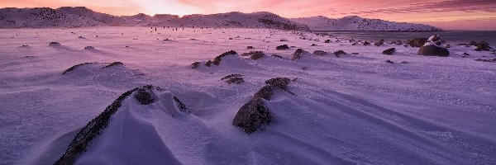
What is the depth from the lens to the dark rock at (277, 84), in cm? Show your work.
Edge pixels: (265, 80), (287, 86)
Physical size across the view ≈ 28.0 cm
Apparent size = √((287 - 265)² + (86 - 80)²) = 23 px
Focal length ≈ 290 px
Distance = focal length × physical size / apparent size = 290 × 28.0 / 23 = 353.0 cm
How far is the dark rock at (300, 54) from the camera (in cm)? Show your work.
Edge pixels: (290, 59), (305, 50)
Physical size across the view ≈ 39.5 cm
Apparent size = √((305 - 290)² + (59 - 50)²) = 17 px
Distance = focal length × physical size / apparent size = 290 × 39.5 / 17 = 673.8 cm
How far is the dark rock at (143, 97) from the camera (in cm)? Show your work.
Edge pixels: (138, 89), (152, 103)
Physical size across the view ≈ 16.4 cm
Apparent size = √((152 - 138)² + (103 - 89)²) = 20 px
Distance = focal length × physical size / apparent size = 290 × 16.4 / 20 = 237.8 cm
